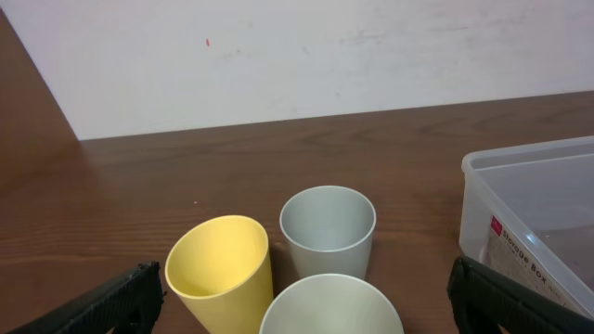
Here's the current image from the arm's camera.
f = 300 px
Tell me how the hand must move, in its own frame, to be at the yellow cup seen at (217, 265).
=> Measured from the fingertips in the end effector's frame, the yellow cup seen at (217, 265) lies 76 millimeters to the left, 123 millimeters down and 133 millimeters forward.
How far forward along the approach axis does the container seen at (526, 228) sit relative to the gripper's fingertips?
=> Ignoring sideways offset, the container seen at (526, 228) is ahead of the fingertips along the tool axis by 85 millimeters.
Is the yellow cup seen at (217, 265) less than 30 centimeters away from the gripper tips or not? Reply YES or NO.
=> YES
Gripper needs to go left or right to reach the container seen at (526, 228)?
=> To bring the tool in line with the container seen at (526, 228), nudge it right.
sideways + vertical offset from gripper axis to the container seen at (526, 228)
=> The alignment correction needed for the container seen at (526, 228) in the gripper's own frame is 144 millimeters to the right and 46 millimeters down.
